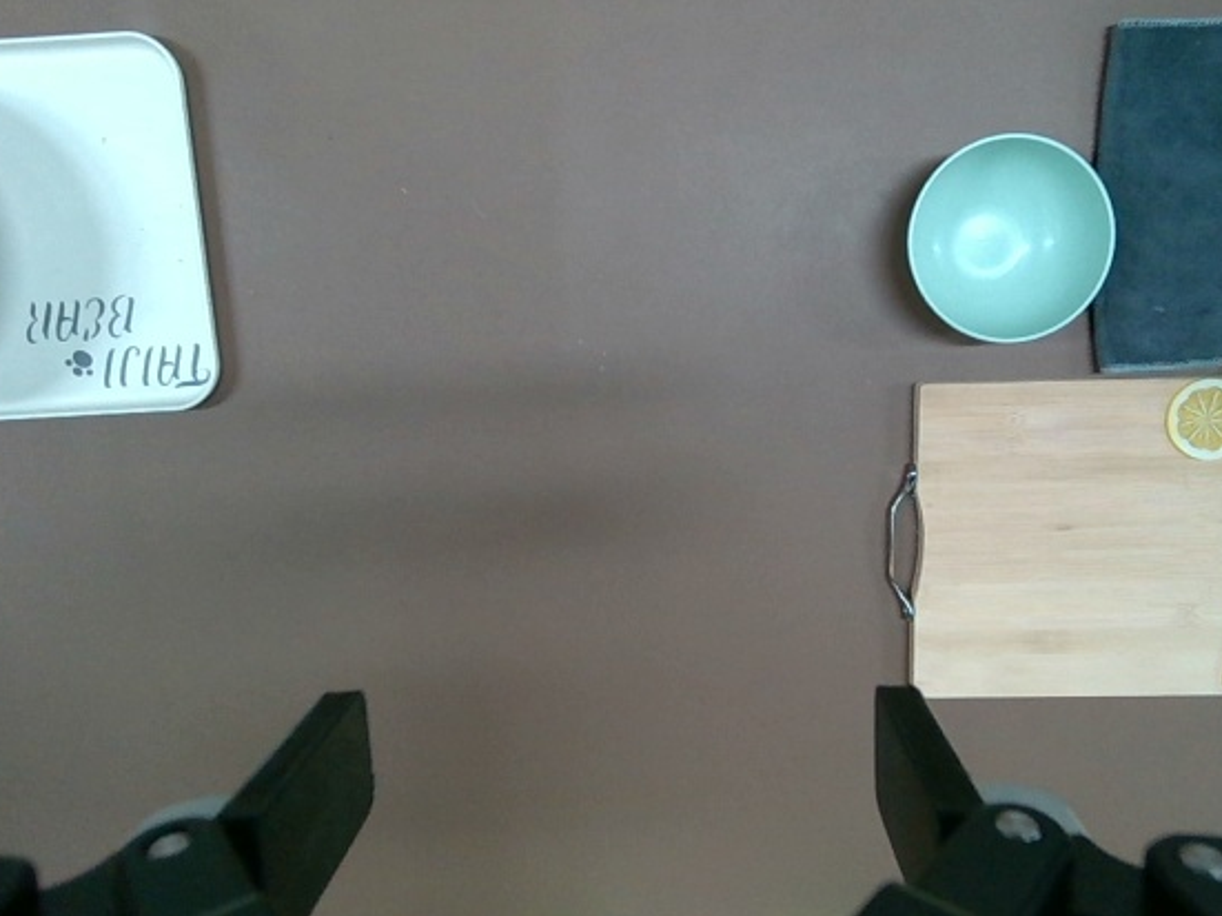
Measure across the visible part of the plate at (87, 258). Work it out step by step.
Actual size ≈ 26.9 cm
Opposite edges: (75, 36), (94, 413)
Size in pixels = √((94 − 75)² + (413 − 36)²) = 377 px
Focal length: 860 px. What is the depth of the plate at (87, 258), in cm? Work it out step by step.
Depth = focal length × actual size / size in pixels = 860 × 26.9 / 377 = 61.4 cm
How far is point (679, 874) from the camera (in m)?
0.674
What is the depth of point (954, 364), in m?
0.614
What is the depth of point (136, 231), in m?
0.616
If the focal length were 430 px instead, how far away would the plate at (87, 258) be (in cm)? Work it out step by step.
Depth = focal length × actual size / size in pixels = 430 × 26.9 / 377 = 30.7 cm
